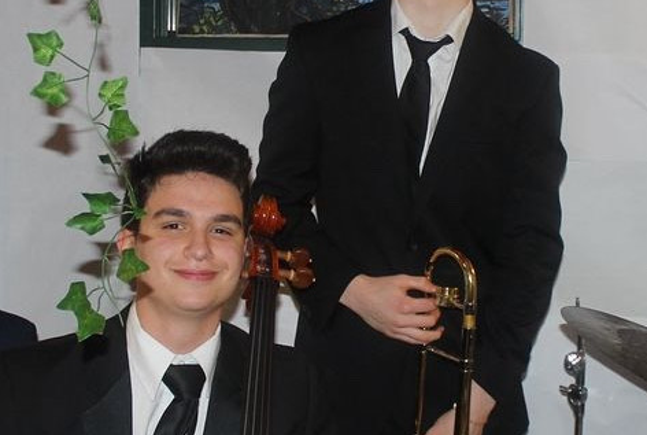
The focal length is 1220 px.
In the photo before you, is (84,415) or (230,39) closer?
(84,415)

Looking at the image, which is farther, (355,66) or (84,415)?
(355,66)

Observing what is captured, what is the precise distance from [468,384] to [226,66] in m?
1.15

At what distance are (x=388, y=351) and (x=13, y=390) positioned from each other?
0.87 m

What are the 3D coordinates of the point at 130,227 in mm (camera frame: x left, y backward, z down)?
(374, -2411, 17)

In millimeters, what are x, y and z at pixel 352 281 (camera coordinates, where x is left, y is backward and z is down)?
(-68, -2777, 144)

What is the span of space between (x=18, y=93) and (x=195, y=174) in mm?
1062

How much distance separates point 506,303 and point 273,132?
0.68 metres

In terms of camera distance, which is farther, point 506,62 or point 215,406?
point 506,62

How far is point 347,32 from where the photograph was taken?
292 centimetres

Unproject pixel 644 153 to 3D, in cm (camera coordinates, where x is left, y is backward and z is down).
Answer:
(-83, -310, -17)

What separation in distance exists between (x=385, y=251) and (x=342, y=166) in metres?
0.22

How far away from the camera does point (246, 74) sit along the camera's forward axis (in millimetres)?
3233

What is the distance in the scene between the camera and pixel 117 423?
238 cm

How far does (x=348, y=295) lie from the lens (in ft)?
9.15

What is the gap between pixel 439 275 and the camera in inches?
112

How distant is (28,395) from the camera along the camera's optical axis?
93.6 inches

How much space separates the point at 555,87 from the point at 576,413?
790 mm

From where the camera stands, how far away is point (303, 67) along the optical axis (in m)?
2.92

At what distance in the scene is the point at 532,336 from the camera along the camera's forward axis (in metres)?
2.80

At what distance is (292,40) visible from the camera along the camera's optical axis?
117 inches
